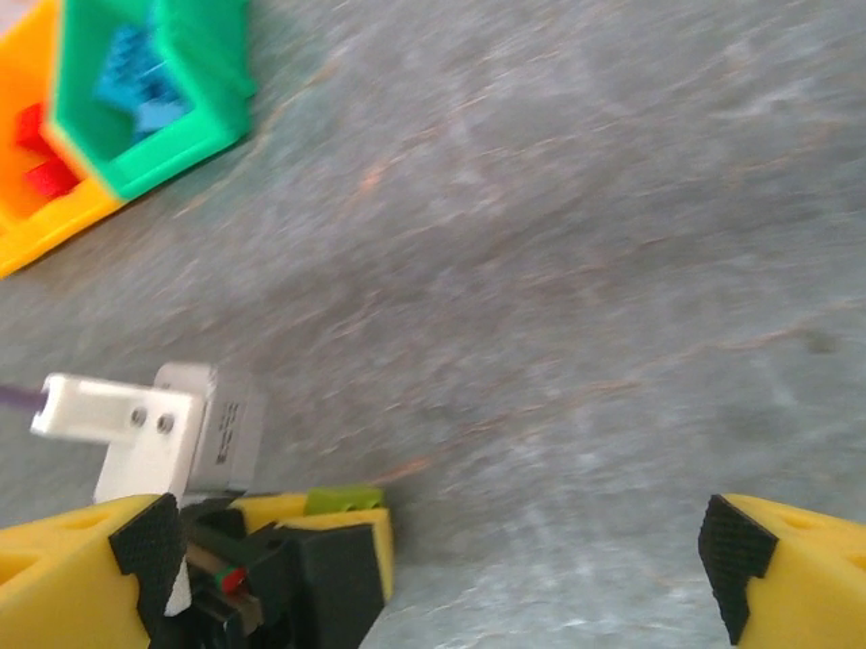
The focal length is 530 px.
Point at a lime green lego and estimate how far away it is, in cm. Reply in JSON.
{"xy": [356, 496], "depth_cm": 25.5}
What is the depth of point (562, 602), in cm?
22.2
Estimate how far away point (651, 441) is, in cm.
21.7
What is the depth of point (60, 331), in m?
0.466
